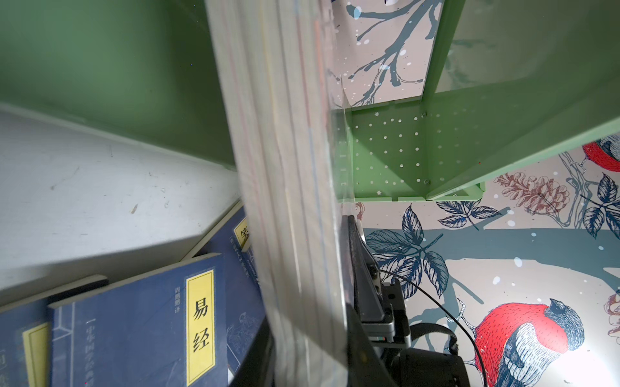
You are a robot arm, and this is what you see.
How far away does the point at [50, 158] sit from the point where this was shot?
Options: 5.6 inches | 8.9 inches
5.6 inches
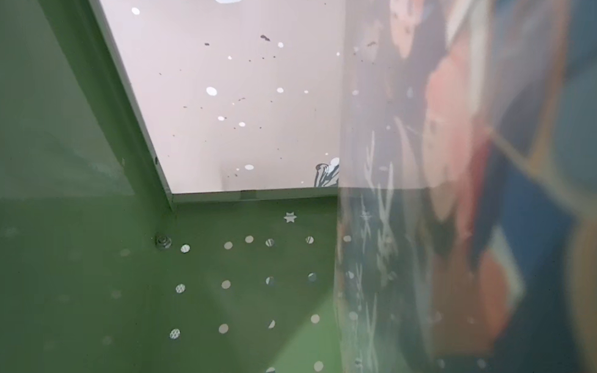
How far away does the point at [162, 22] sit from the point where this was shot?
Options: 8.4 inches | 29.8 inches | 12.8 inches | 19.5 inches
19.5 inches
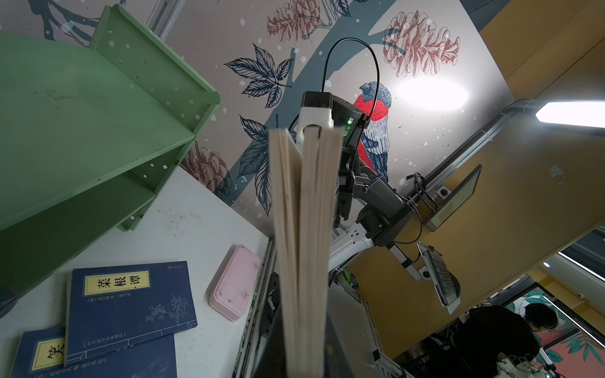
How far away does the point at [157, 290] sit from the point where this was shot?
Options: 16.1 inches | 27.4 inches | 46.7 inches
16.1 inches
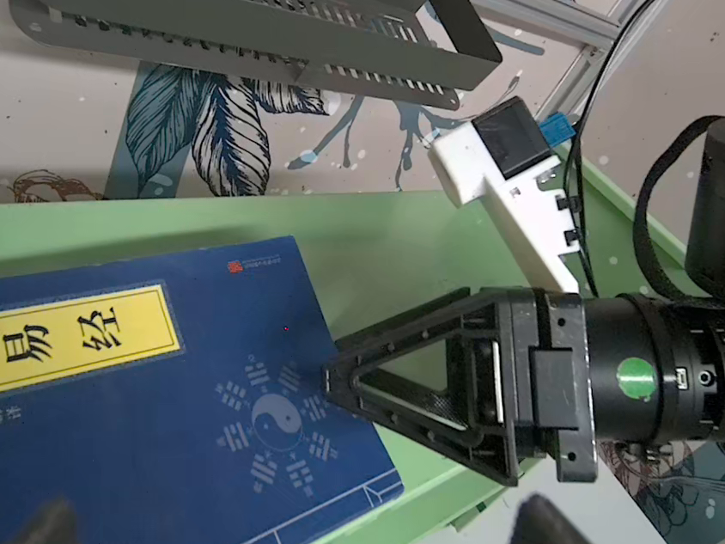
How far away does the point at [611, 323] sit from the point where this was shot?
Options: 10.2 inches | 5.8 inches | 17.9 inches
10.2 inches
